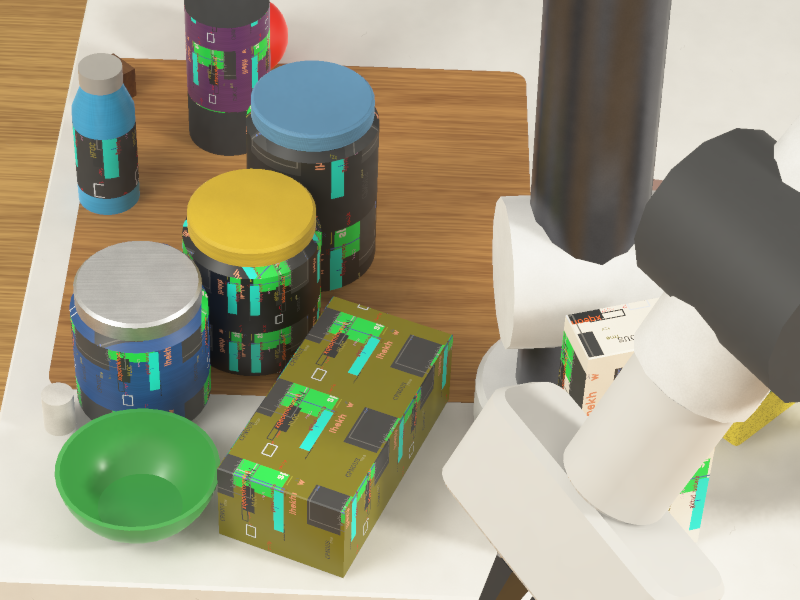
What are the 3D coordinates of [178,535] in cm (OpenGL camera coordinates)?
(-13.6, -14.4, -140.9)

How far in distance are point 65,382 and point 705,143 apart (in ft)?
1.93

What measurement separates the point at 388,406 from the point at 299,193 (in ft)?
0.52

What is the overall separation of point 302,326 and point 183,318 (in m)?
0.11

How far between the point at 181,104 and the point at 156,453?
0.37 meters

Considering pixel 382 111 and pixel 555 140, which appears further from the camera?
pixel 382 111

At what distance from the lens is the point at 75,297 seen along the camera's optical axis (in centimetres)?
141.6

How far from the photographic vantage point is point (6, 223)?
2584 millimetres

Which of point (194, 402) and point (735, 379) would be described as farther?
point (194, 402)

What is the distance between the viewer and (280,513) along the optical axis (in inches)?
53.98

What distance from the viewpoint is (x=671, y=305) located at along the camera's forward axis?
1061 mm

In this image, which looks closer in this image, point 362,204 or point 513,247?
point 513,247

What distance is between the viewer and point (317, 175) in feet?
4.89

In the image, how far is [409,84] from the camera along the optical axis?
1740mm

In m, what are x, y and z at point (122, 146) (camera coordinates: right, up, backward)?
(-0.191, 0.106, -1.584)

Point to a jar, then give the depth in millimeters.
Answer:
(255, 267), 1442 millimeters

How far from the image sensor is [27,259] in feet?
8.34

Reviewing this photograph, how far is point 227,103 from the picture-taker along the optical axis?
5.375ft
